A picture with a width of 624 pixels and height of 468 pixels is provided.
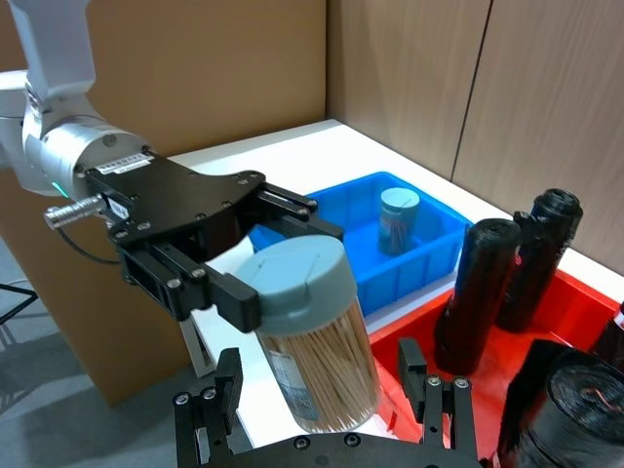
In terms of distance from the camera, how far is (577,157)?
0.491m

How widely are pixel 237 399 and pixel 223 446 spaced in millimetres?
25

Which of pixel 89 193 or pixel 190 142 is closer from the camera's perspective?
pixel 89 193

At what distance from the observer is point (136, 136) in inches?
9.29

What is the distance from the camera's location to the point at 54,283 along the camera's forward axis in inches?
29.91

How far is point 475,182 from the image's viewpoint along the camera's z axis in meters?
0.641

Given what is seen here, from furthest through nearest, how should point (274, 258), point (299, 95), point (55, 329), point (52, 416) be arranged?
point (55, 329) > point (52, 416) > point (299, 95) > point (274, 258)

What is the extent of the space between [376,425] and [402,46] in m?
0.614

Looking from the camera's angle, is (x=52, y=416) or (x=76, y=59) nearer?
(x=76, y=59)

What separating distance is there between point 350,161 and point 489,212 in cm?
27.3

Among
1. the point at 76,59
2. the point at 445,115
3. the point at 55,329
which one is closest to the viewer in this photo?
the point at 76,59

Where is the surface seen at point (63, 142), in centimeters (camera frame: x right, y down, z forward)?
(-14.7, -5.5, 22.6)

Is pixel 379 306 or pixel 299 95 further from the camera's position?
pixel 299 95

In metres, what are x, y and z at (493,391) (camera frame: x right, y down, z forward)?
(0.174, 0.149, 0.361)

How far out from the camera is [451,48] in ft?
1.944

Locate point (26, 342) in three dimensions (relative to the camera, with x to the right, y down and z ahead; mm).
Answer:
(-900, 344, 1208)

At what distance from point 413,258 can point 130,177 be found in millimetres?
303

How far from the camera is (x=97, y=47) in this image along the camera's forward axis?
0.616 metres

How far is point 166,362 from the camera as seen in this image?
41.01 inches

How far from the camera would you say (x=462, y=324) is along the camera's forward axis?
13.26 inches

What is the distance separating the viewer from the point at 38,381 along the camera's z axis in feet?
3.611

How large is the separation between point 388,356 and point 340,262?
229 millimetres

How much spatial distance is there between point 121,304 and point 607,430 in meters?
0.896
